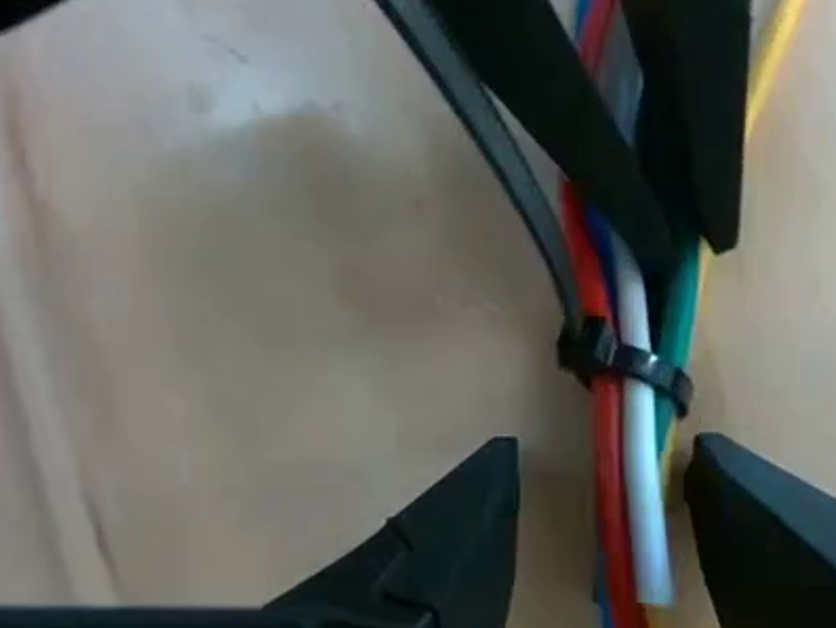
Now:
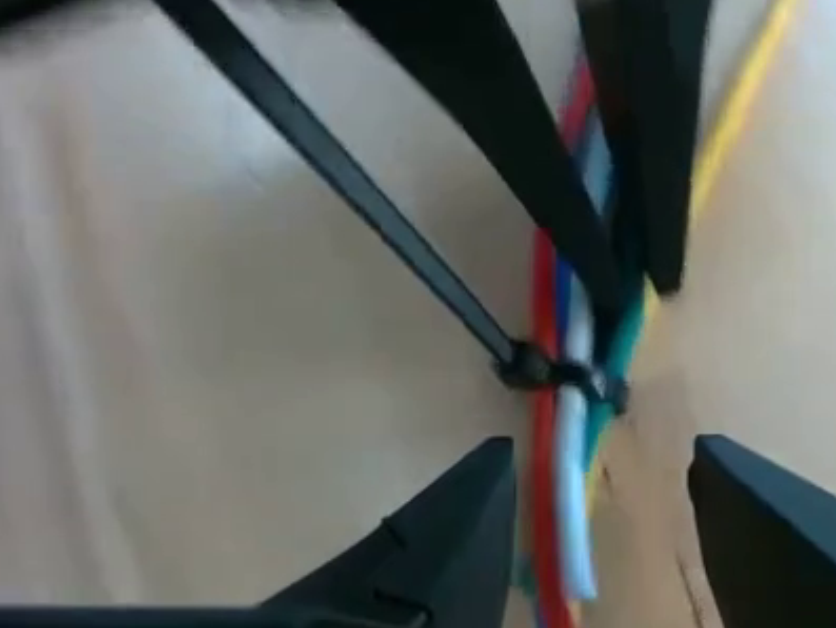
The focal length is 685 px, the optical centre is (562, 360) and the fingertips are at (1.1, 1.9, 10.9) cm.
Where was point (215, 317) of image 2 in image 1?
[203, 292]
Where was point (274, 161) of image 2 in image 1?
[265, 112]
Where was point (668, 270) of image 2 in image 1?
[725, 229]
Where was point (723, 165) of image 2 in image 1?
[770, 90]
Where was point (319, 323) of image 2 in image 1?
[322, 298]
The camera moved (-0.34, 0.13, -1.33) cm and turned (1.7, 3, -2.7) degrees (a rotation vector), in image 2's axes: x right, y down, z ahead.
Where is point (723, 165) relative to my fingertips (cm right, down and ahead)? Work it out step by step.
Match in image 1: (770, 90)
Lens distortion: too large to triangulate
Depth by eye ~ 13.1 cm
Right of the camera = (x - centre x) * depth / focal length = (723 - 562) * 13.1 / 685 = 3.1 cm
Down from the camera = (y - centre y) * depth / focal length = (165 - 360) * 13.1 / 685 = -3.7 cm
From the fingertips = (right, down, depth) - fingertips = (3.1, -3.7, 13.1) - (1.1, 1.9, 10.9) = (2.0, -5.6, 2.2) cm
Is that point where the fingertips would close? no
